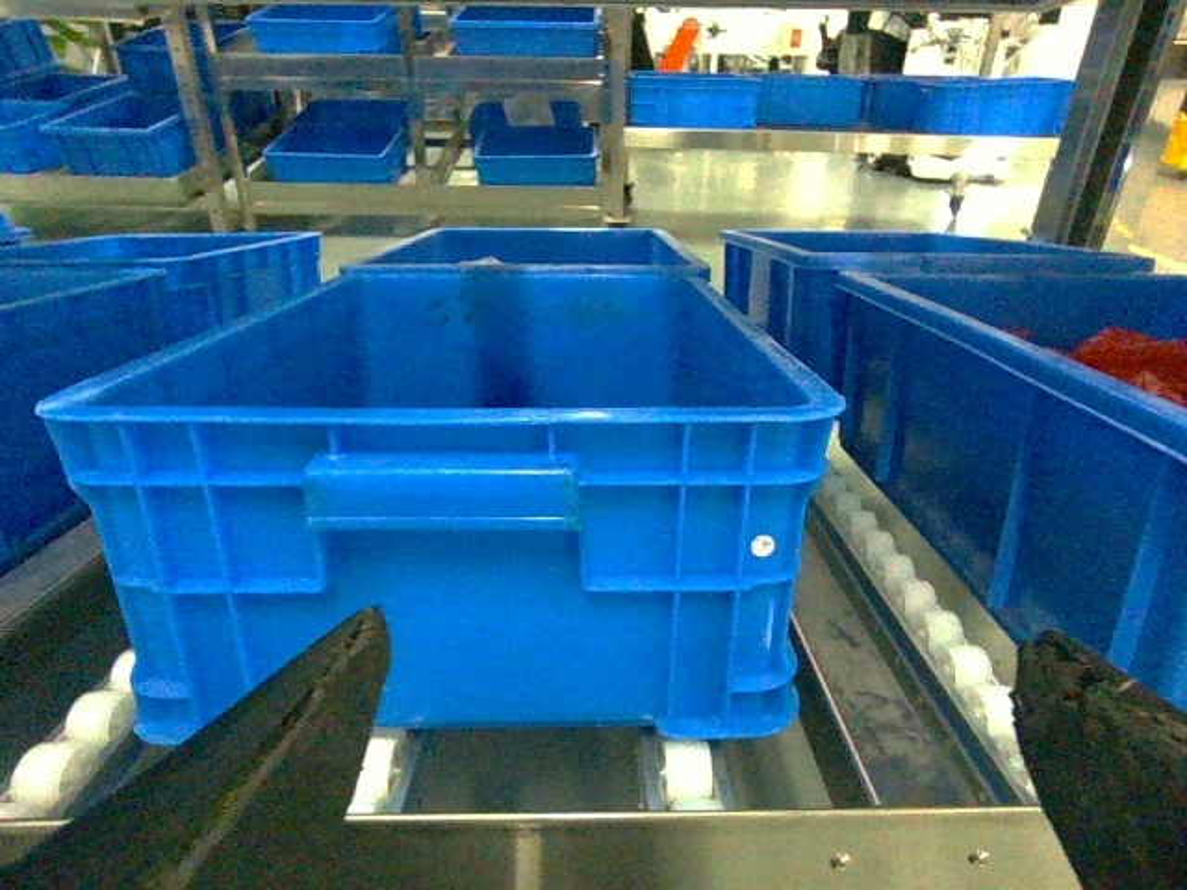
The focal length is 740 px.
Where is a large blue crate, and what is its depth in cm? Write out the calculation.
Position in the image: (516, 458)
Edges: (90, 507), (806, 500)
Apparent size = sqrt((806 - 90)^2 + (507 - 500)^2) = 716 px
Actual size: about 29.4 cm
Distance = focal length * actual size / apparent size = 740 * 29.4 / 716 = 30.4 cm
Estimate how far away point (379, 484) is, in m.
0.278
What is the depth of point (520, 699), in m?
0.343
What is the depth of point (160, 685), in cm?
33.0
